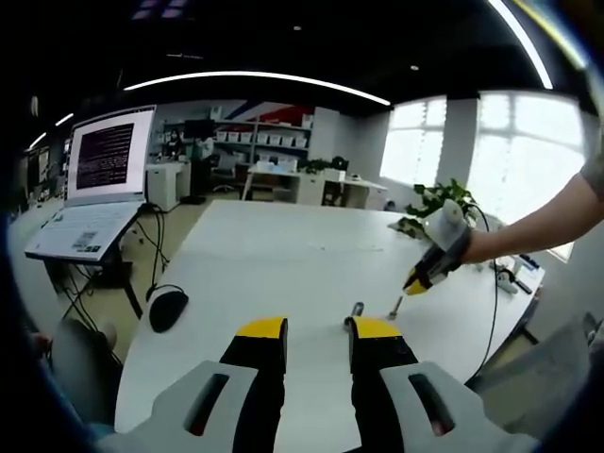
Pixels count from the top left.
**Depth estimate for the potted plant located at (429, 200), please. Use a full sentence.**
The camera depth at the potted plant located at (429, 200) is 98.4 centimetres.

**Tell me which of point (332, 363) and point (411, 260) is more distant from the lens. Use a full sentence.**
For point (332, 363) versus point (411, 260), the deeper object is point (411, 260).

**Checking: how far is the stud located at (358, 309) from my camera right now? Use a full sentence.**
The distance from the camera to the stud located at (358, 309) comes out to 34.5 centimetres.

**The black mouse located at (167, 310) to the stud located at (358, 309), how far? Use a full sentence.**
As the crow flies, the black mouse located at (167, 310) to the stud located at (358, 309) is 36.6 centimetres.

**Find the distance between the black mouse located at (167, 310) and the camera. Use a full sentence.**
The distance from the camera to the black mouse located at (167, 310) is 28.0 centimetres.

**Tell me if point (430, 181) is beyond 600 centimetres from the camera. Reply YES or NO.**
NO

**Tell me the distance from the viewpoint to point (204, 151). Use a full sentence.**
Seen from the camera, point (204, 151) lies at a depth of 327.5 centimetres.

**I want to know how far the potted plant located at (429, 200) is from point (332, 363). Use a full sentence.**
Measured point to point, the potted plant located at (429, 200) and point (332, 363) are 101.4 centimetres apart.

